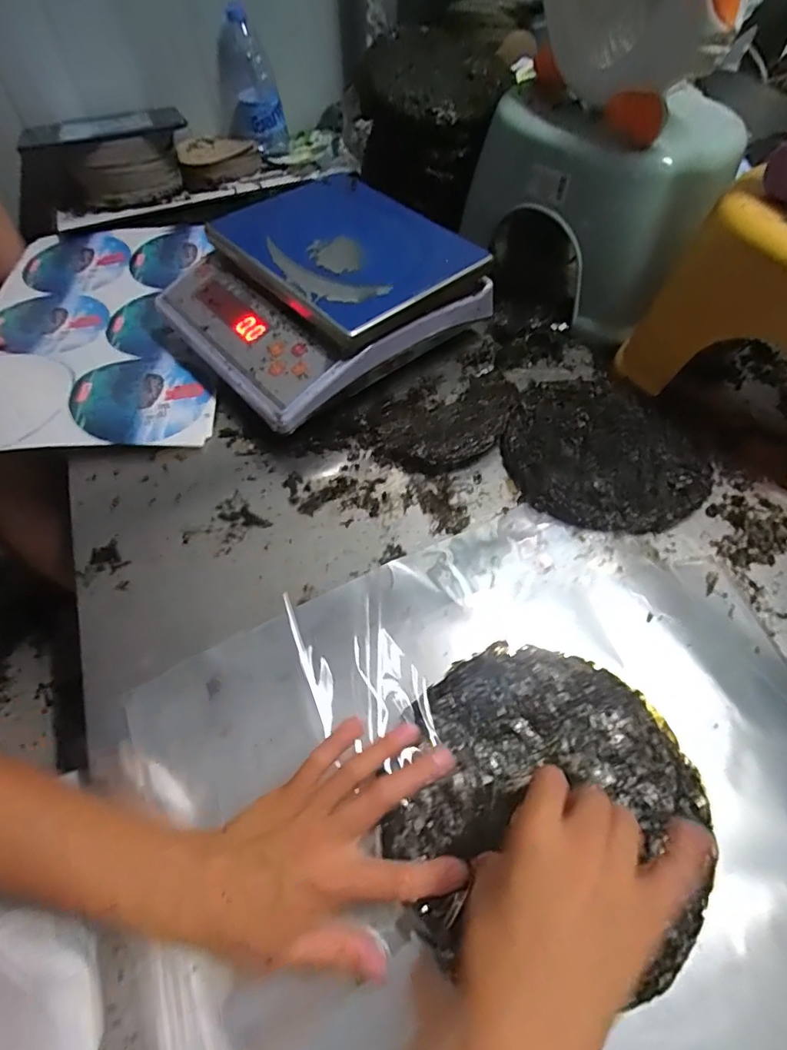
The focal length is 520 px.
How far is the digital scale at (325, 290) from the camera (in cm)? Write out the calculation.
Opposite edges: (203, 365), (442, 226)
Physical size ~ 31.5 cm
Size in pixels = sqrt((442 - 203)**2 + (365 - 226)**2) = 276 px
Depth = focal length * physical size / size in pixels = 520 * 31.5 / 276 = 59.3 cm
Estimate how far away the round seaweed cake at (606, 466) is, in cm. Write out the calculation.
Opposite edges: (501, 455), (706, 455)
Physical size ~ 21.2 cm
Size in pixels = 706 - 501 = 205 px
Depth = focal length * physical size / size in pixels = 520 * 21.2 / 205 = 53.8 cm
